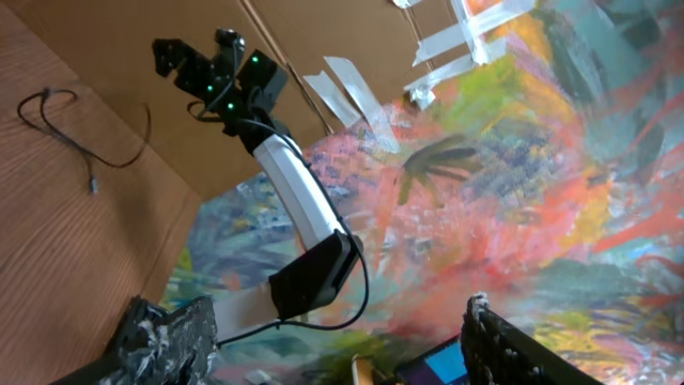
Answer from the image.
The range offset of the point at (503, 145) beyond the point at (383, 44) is 20cm.
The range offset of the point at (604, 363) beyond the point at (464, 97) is 89cm.
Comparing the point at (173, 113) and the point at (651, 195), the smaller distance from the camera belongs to the point at (173, 113).
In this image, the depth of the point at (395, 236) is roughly 121cm.
